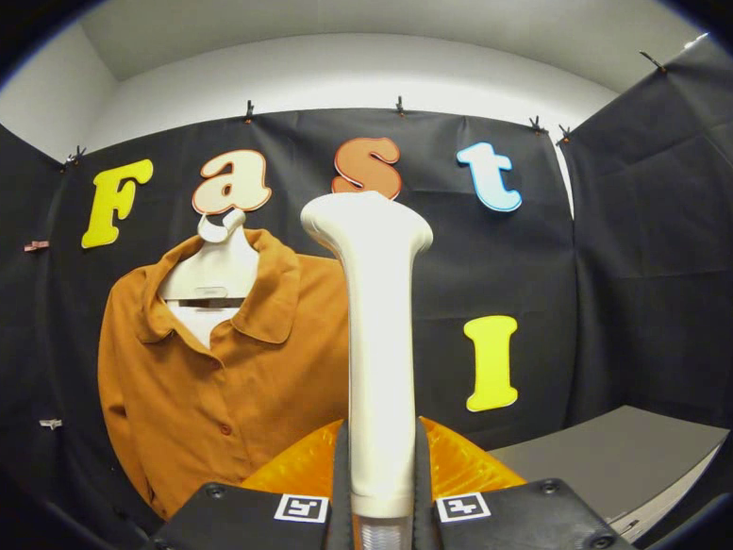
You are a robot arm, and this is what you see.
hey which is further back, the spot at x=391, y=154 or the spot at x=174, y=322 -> The spot at x=391, y=154
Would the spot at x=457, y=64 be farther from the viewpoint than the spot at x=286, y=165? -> Yes
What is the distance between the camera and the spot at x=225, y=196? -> 77.6 cm
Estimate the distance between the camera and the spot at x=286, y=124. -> 85.6 cm
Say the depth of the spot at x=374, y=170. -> 84.9 cm
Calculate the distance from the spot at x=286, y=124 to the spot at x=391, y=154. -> 35.8 cm
